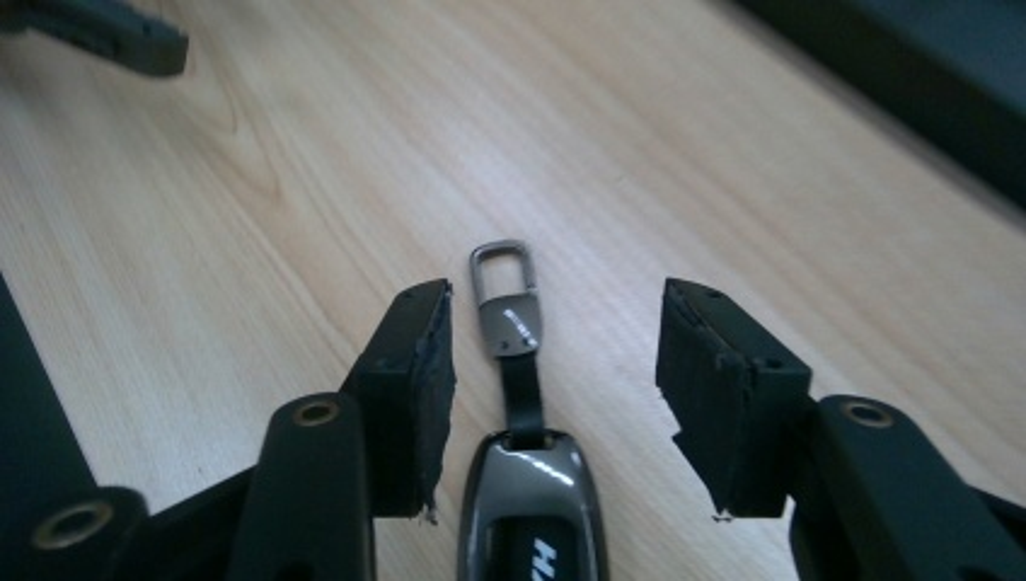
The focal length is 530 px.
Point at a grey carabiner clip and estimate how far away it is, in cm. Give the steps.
Location: (511, 311)
Endpoints: (478, 303), (535, 293)
Span in the image = sqrt((535 - 478)**2 + (303 - 293)**2) = 58 px
True span ~ 1.9 cm
Depth = focal length * true span / span in the image = 530 * 1.9 / 58 = 17.4 cm
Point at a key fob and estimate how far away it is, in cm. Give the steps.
Location: (533, 538)
Endpoints: (465, 505), (598, 505)
Span in the image = 598 - 465 = 133 px
True span ~ 3.7 cm
Depth = focal length * true span / span in the image = 530 * 3.7 / 133 = 14.7 cm
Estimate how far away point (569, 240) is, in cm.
19.1
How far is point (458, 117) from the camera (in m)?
0.213
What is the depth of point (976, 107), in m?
0.177
